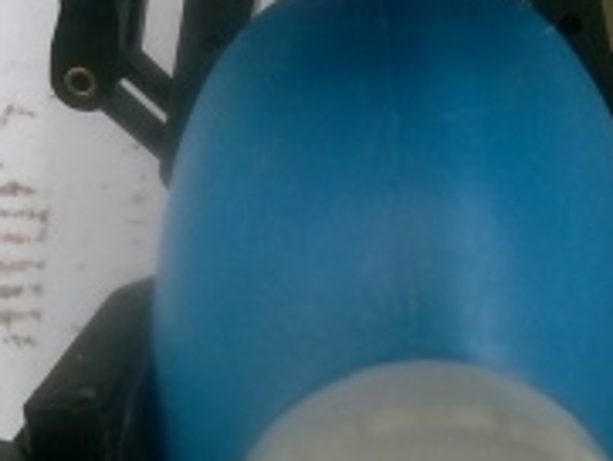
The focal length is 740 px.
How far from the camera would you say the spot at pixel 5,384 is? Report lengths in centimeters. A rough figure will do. 33 centimeters.
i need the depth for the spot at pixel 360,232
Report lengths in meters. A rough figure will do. 0.07 meters.
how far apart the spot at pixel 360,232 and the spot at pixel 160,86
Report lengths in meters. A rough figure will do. 0.07 meters.
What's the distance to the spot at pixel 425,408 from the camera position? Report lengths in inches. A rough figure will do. 2 inches.
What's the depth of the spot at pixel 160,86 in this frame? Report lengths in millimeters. 126 millimeters.
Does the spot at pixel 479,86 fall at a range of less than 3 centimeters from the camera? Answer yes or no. No.
